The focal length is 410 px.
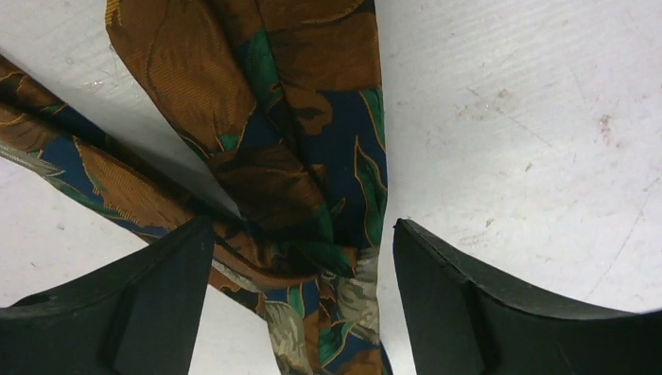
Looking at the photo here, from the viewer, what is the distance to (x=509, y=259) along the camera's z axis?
0.703 ft

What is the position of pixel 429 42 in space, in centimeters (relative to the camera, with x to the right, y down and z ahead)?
(3.3, -4.9, 13.9)

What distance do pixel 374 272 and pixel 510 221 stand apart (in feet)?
0.229

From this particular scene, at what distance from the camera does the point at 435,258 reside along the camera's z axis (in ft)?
0.343

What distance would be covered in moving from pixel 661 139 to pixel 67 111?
23.2 cm

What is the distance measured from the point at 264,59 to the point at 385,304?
0.524ft

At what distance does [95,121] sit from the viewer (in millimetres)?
154

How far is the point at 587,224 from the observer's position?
0.199 m

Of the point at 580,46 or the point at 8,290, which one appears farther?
the point at 8,290

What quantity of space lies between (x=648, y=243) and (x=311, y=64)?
191 mm

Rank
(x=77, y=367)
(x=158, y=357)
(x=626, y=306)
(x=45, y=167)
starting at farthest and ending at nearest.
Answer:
(x=626, y=306) > (x=45, y=167) > (x=158, y=357) > (x=77, y=367)

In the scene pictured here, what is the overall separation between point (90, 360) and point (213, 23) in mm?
96

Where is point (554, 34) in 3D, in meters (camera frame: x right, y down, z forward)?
(0.074, -0.051, 0.139)

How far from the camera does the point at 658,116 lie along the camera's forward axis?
161 millimetres

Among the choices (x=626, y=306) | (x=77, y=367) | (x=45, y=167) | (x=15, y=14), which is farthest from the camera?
(x=626, y=306)

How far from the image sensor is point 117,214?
163 millimetres

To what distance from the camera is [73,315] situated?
0.062 metres

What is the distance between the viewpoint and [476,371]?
79 mm

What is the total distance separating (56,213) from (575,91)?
0.741 feet

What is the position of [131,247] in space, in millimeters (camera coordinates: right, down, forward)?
(-100, 30, 201)

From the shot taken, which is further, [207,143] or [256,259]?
[256,259]

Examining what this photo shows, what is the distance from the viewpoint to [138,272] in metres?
0.091

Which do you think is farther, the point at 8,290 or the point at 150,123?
the point at 8,290
